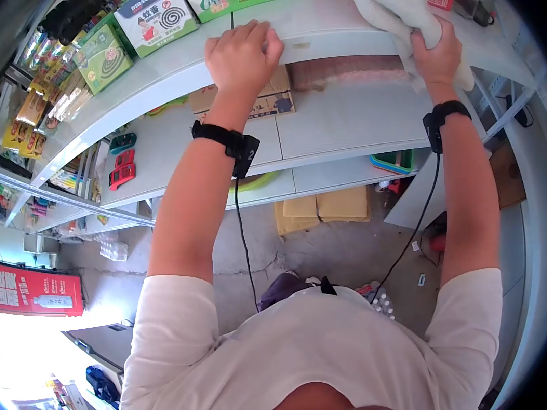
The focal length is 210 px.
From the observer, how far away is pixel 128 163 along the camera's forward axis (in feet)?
2.438

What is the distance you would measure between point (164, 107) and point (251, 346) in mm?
953

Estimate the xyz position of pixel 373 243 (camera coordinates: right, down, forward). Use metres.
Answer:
(0.723, 0.276, 1.380)

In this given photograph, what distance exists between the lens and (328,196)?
52.95 inches

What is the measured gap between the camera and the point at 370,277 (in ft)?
4.372

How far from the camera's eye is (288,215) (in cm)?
134.6

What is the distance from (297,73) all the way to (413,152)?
0.612 m

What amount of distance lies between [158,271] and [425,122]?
47.4 centimetres

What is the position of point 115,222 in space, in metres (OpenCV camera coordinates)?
(-1.148, 0.134, 1.216)

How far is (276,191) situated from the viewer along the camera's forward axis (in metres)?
0.991

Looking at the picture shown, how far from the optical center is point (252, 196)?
973 millimetres

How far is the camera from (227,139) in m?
0.258

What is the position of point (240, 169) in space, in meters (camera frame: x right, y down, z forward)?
(-0.051, -0.054, 0.319)

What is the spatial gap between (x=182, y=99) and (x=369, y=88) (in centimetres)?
74.3

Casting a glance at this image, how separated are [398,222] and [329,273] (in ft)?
2.017

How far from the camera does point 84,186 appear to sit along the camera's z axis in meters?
0.693

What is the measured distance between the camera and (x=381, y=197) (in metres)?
1.356

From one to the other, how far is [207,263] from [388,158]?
85.3 centimetres
